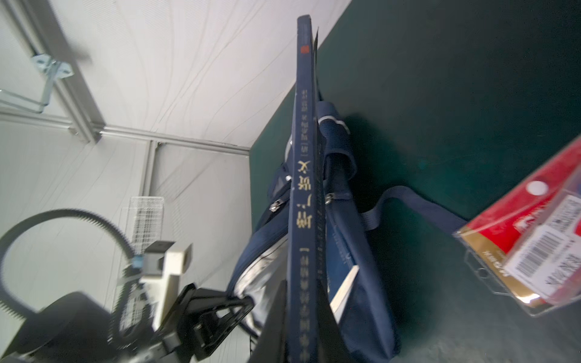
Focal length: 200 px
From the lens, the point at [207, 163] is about 893 millimeters away.
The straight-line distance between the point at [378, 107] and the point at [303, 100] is 312 millimeters.
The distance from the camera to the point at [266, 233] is 261 millimeters.
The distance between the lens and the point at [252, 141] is 935 millimeters.
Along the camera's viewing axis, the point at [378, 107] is 358 millimeters out.
